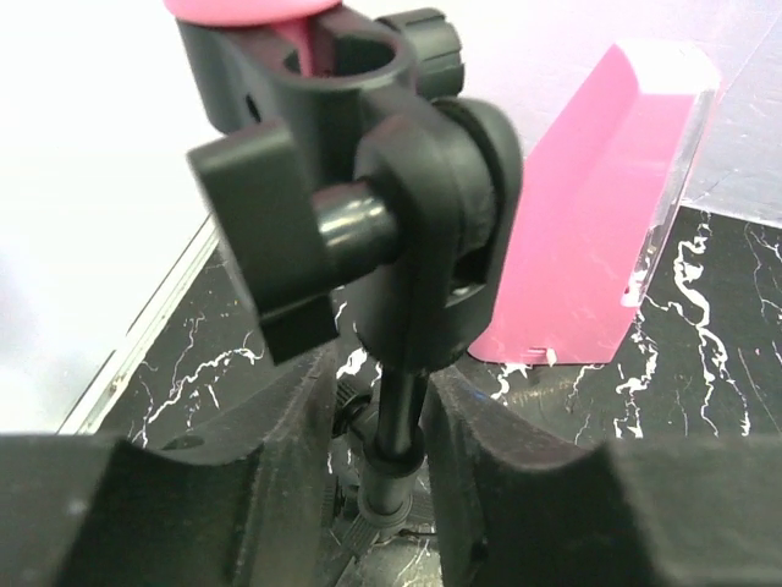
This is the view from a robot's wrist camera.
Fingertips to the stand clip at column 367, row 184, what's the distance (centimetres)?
approx. 10 centimetres

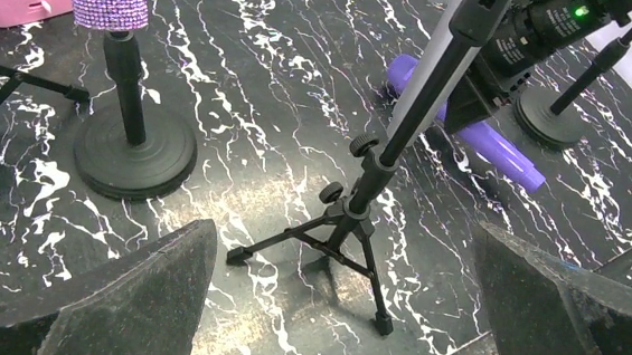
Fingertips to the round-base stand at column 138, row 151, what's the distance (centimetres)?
approx. 33 centimetres

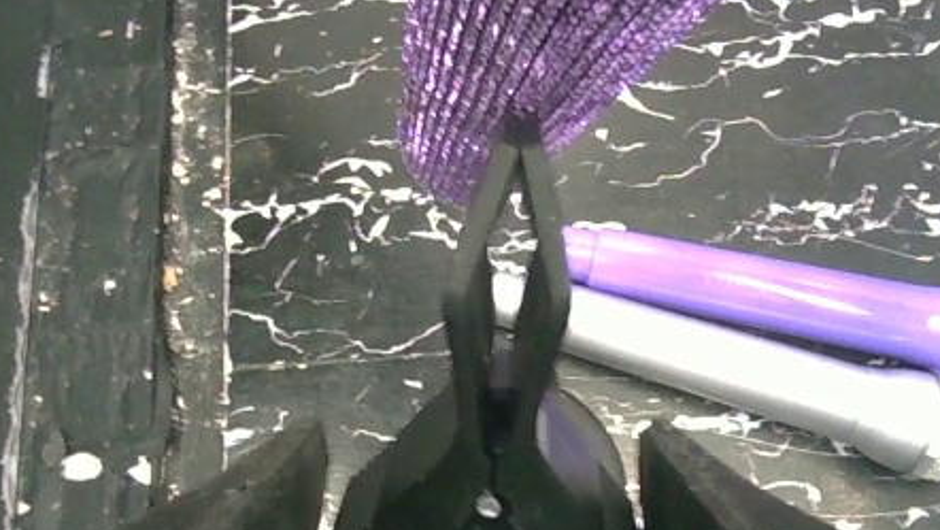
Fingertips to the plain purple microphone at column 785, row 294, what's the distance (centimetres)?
approx. 27 centimetres

